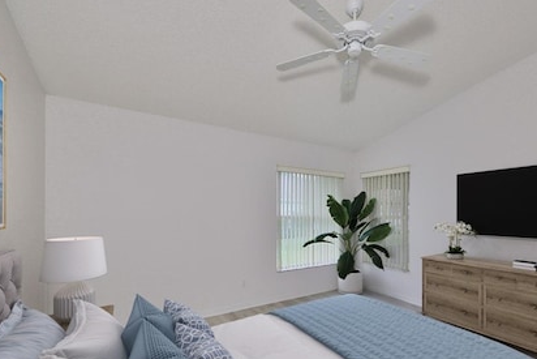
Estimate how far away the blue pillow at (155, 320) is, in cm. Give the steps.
Edges: (136, 294), (175, 343)
Actual span ≈ 28.3 cm
Apparent span = √((175 - 136)² + (343 - 294)²) = 63 px
Focal length ≈ 300 px
Distance from the camera = focal length · actual span / apparent span = 300 · 28.3 / 63 = 134.8 cm
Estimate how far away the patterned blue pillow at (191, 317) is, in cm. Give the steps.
Edges: (163, 309), (210, 327)
Actual span ≈ 25.2 cm
Apparent span = √((210 - 163)² + (327 - 309)²) = 50 px
Distance from the camera = focal length · actual span / apparent span = 300 · 25.2 / 50 = 151.2 cm
